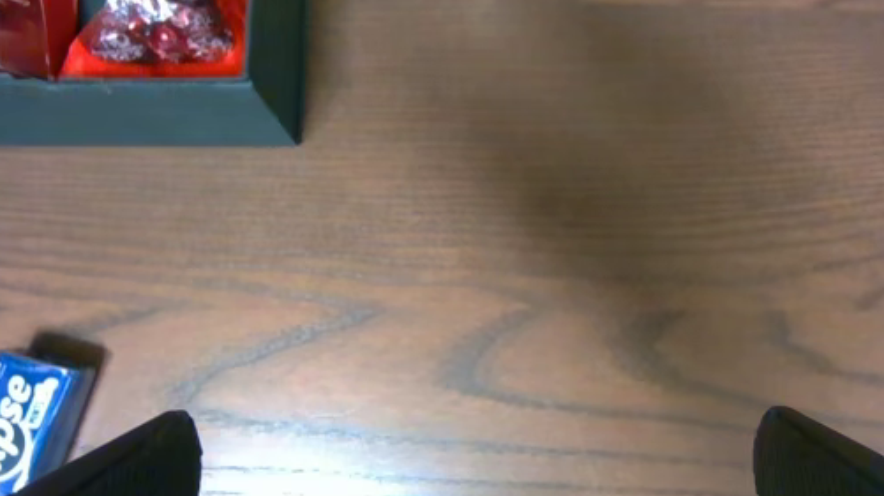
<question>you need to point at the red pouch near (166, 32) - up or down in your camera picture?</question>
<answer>Up</answer>
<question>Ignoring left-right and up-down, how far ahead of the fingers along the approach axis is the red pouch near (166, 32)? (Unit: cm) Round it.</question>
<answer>22 cm</answer>
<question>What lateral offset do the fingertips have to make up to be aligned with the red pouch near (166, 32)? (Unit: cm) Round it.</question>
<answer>Left 15 cm</answer>
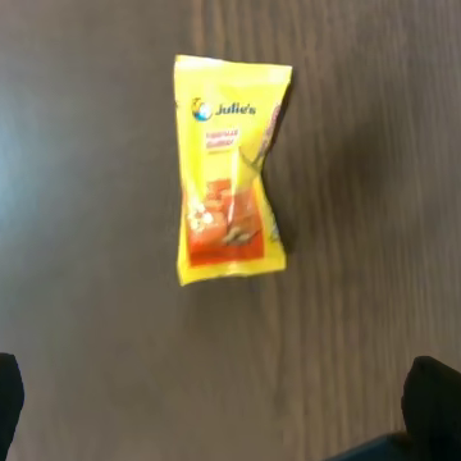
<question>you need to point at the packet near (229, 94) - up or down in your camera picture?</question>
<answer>Up</answer>
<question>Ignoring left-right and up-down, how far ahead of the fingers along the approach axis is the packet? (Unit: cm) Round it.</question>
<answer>17 cm</answer>
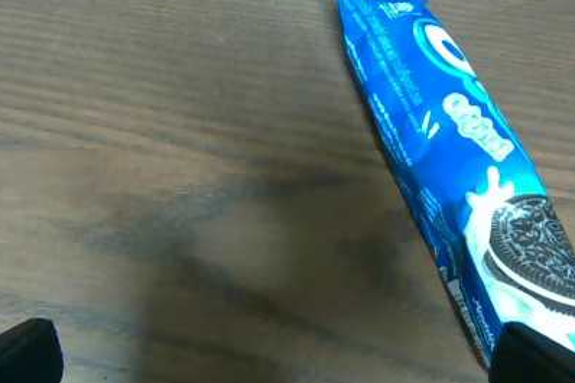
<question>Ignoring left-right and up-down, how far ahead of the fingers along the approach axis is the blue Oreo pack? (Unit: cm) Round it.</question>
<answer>6 cm</answer>
